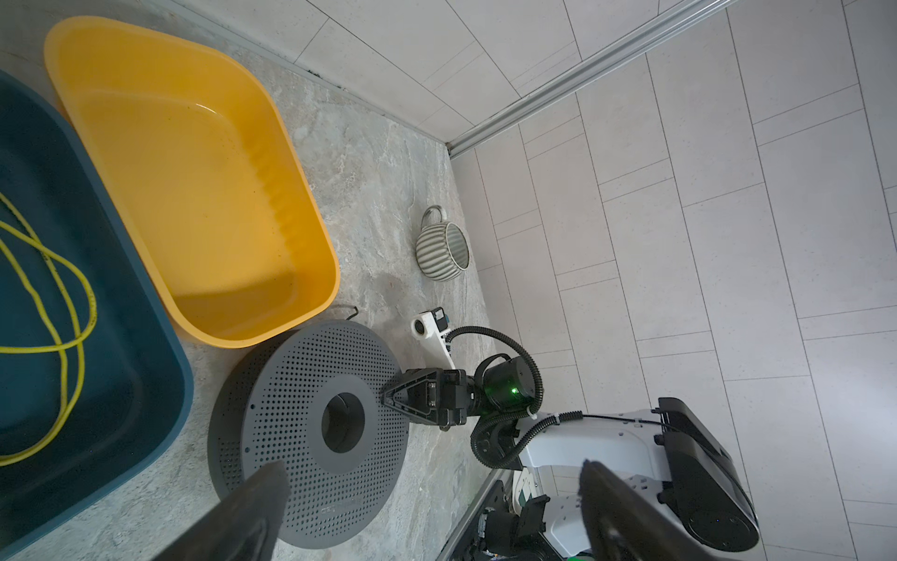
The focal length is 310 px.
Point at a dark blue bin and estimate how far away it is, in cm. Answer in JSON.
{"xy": [129, 413], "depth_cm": 23.7}
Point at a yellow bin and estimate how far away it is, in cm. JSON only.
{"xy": [175, 119], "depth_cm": 30.5}
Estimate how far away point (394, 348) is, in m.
0.496
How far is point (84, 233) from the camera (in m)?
0.221
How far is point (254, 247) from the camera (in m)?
0.345
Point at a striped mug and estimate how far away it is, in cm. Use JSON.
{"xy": [444, 254], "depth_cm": 54.8}
